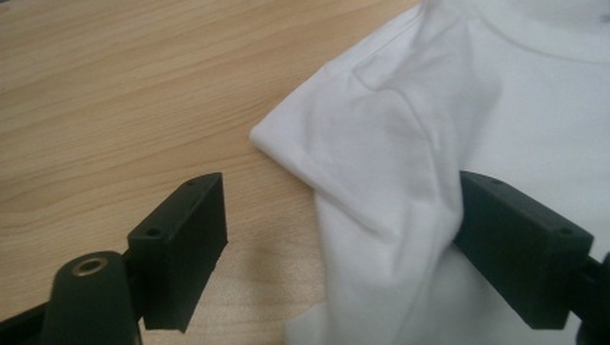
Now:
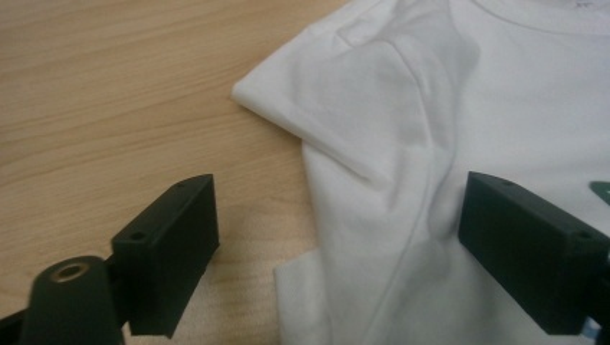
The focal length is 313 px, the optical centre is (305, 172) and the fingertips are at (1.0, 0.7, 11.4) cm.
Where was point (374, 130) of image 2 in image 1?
[383, 183]
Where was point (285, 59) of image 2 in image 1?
[301, 102]
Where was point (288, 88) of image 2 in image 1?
[301, 135]
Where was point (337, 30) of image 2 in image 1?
[353, 69]
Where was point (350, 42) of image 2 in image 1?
[365, 83]
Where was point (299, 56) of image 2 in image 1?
[315, 99]
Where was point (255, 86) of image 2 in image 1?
[270, 132]
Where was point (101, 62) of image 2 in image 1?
[136, 103]
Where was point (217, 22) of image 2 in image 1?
[240, 59]
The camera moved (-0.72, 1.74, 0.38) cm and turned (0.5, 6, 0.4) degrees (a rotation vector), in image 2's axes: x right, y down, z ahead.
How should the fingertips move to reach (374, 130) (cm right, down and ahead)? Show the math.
Match in image 1: (383, 183)
Lens distortion: small
Without the rotation = (383, 183) rotated by (-0.5, -6, -0.4) degrees = (349, 185)
Parallax in y = 185 - 130 = 55 px
Pixels from centre = 185 - 172 = 13 px
Depth = (focal length · move down - pixels from centre · move ahead) / parallax = (313 · 1.74 - 13 · 0.38) / 55 = (544.62 - 4.94) / 55 = 539.68 / 55 = 9.8 cm
Right of the camera = (x - centre x) · depth / focal length = (374 - 305) · 9.8 / 313 = 2.2 cm
Down from the camera = (y - centre y) · depth / focal length = (130 - 172) · 9.8 / 313 = -1.3 cm
Offset = (right, down, depth) - fingertips = (2.2, -1.3, 9.8) - (1.0, 0.7, 11.4) = (1.2, -2.0, -1.6) cm
Between the fingers? no
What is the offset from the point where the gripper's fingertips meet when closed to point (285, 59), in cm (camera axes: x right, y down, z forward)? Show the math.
Match in image 1: (301, 102)
Lens distortion: small
Without the rotation = (301, 102) rotated by (-0.5, -6, -0.4) degrees = (268, 105)
Parallax in y = 105 - 59 = 46 px
Pixels from centre = 105 - 172 = -67 px
Depth = (focal length · move down - pixels from centre · move ahead) / parallax = (313 · 1.74 - (-67) · 0.38) / 46 = (544.62 - (-25.46)) / 46 = 570.08 / 46 = 12.4 cm
Right of the camera = (x - centre x) · depth / focal length = (285 - 305) · 12.4 / 313 = -0.8 cm
Down from the camera = (y - centre y) · depth / focal length = (59 - 172) · 12.4 / 313 = -4.5 cm
Offset = (right, down, depth) - fingertips = (-0.8, -4.5, 12.4) - (1.0, 0.7, 11.4) = (-1.8, -5.2, 1.0) cm
Between the fingers? no
